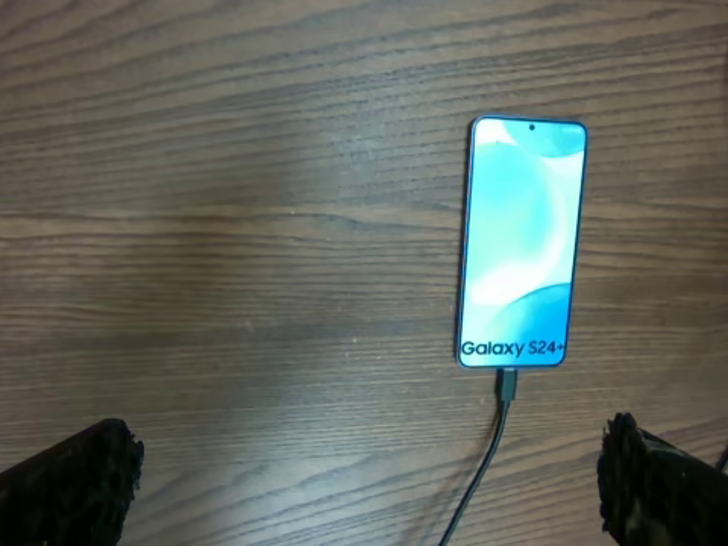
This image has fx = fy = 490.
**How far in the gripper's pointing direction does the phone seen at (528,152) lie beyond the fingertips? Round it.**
23 cm

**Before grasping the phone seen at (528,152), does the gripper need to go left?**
no

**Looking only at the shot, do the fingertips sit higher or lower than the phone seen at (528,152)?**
lower

